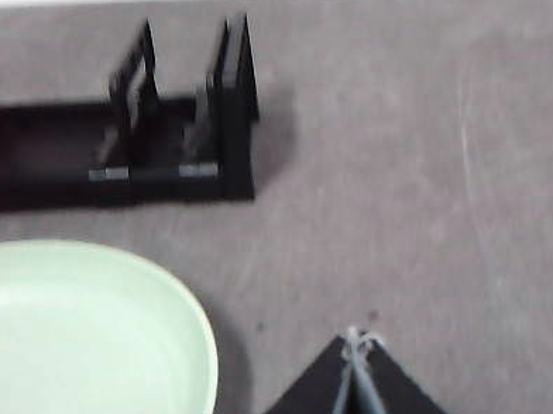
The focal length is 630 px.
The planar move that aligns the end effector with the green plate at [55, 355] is 13 centimetres left and 8 centimetres down.
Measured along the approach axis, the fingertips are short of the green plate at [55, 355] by 13 centimetres.
